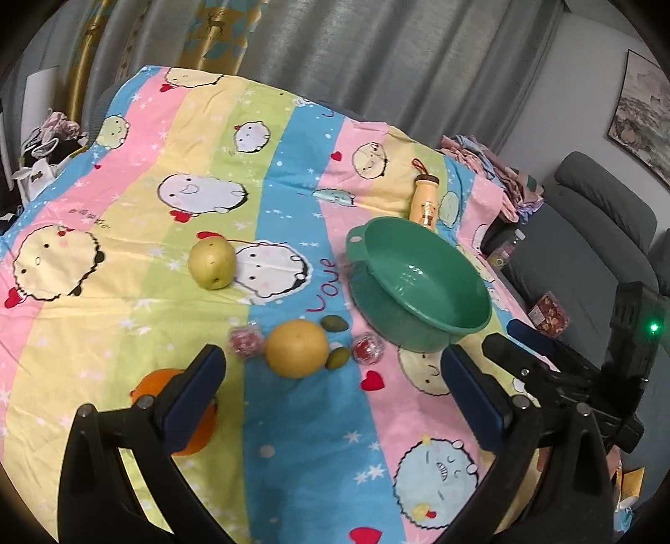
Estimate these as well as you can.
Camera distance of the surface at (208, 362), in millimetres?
Approx. 92 millimetres
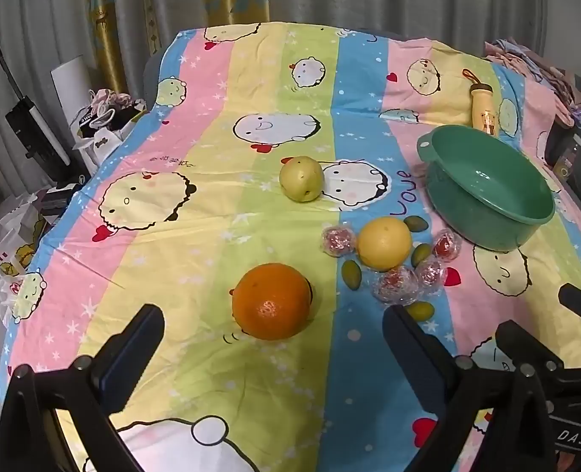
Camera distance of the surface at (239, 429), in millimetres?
Approx. 149 millimetres
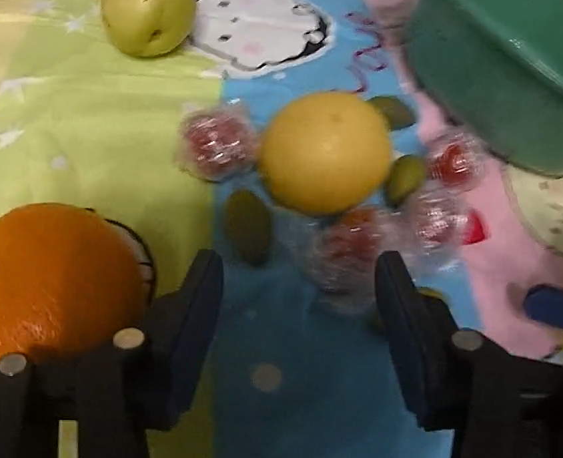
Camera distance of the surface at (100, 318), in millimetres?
Approx. 99 millimetres
